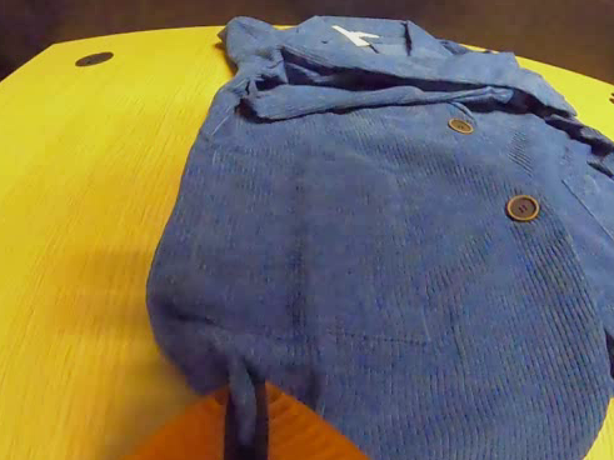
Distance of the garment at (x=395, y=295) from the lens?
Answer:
18.2 centimeters
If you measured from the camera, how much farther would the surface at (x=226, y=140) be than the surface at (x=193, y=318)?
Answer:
10.0 centimeters
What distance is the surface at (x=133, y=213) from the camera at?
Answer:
22.6 centimeters
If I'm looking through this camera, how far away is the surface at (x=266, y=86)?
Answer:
31.7 centimeters
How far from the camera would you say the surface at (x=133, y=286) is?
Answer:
18.8 centimeters
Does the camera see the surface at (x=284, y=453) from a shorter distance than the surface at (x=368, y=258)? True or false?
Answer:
true
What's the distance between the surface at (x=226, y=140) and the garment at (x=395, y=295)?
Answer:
16.5 centimeters
